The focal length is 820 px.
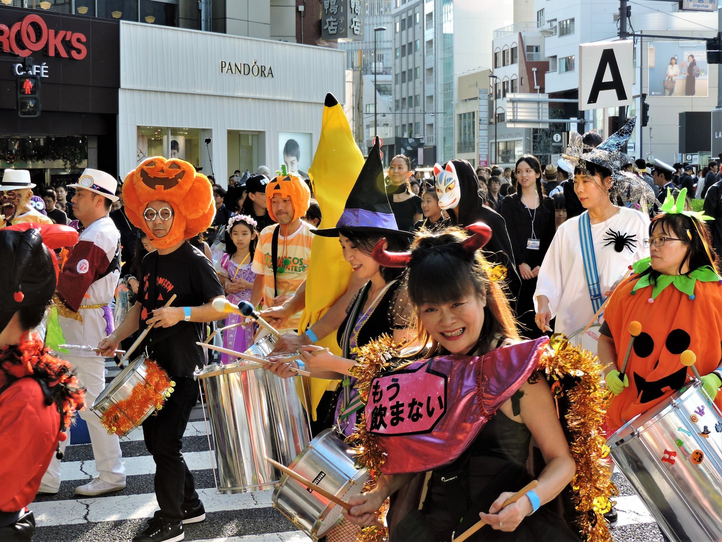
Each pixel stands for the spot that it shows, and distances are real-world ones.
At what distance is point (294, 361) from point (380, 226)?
70cm

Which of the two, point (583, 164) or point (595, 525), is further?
point (583, 164)

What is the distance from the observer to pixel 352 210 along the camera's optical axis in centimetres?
366

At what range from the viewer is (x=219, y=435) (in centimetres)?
411

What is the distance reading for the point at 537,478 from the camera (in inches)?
86.7

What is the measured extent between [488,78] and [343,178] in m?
71.9

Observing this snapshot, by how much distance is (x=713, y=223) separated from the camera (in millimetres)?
8789

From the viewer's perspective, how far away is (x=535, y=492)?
6.86 feet

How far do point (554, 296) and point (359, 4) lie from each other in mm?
21931

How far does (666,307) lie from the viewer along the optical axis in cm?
383

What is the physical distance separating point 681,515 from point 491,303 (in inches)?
52.2

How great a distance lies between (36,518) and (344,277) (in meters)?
2.35

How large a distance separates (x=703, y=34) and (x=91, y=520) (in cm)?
6354

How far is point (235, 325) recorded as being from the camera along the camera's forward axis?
4.21 m

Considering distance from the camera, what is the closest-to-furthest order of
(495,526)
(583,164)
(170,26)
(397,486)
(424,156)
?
1. (495,526)
2. (397,486)
3. (583,164)
4. (170,26)
5. (424,156)

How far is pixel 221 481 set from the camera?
4.13 metres

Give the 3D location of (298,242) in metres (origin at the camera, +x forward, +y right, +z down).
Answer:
(5.95, -0.45, -0.21)

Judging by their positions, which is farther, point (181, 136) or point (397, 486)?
point (181, 136)

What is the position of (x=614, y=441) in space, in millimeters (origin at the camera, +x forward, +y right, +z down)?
(3062, 943, 634)

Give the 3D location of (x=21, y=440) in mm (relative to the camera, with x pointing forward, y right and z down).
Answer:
(2486, -1024, 510)

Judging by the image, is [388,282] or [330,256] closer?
[388,282]

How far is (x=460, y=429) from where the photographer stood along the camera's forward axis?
215 centimetres

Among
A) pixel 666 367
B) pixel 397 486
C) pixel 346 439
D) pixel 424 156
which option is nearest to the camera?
pixel 397 486
